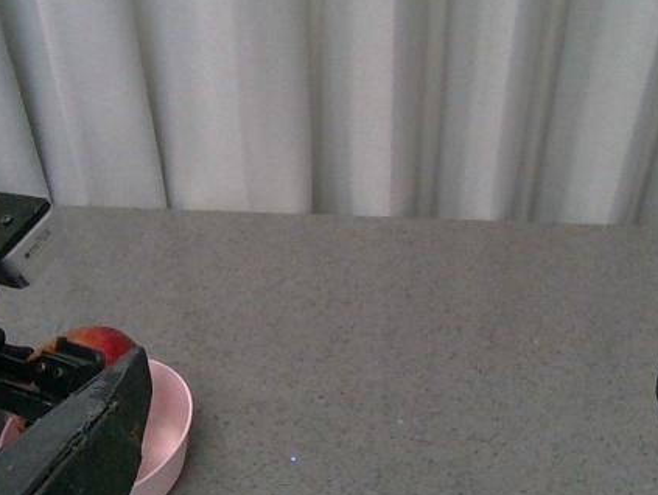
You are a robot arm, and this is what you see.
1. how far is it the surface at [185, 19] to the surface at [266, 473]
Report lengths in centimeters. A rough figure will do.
44 centimeters
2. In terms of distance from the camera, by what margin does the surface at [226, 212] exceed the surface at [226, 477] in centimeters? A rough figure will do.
31 centimeters
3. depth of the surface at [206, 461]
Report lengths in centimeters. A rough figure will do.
44 centimeters
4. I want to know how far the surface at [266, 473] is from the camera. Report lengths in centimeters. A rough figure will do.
43 centimeters
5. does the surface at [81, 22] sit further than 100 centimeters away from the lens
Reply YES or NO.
NO
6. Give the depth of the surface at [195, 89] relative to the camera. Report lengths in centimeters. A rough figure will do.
67 centimeters
